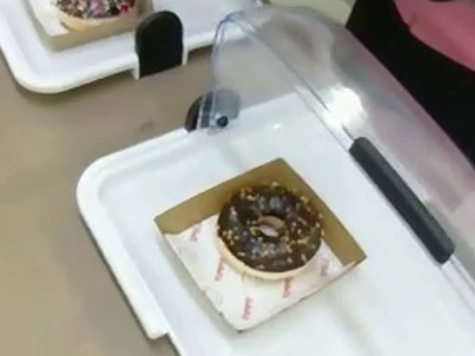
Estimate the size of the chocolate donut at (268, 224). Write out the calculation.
True size ≈ 9.2 cm
Opposite edges: (221, 210), (317, 253)
Apparent size = sqrt((317 - 221)^2 + (253 - 210)^2) = 105 px
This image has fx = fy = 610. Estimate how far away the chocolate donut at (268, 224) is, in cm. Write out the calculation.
Depth = focal length * true size / apparent size = 610 * 9.2 / 105 = 53.4 cm
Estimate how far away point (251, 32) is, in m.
0.430
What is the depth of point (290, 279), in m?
0.518
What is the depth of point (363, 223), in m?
0.571
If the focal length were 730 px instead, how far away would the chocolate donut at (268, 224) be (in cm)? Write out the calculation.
Depth = focal length * true size / apparent size = 730 * 9.2 / 105 = 64.0 cm
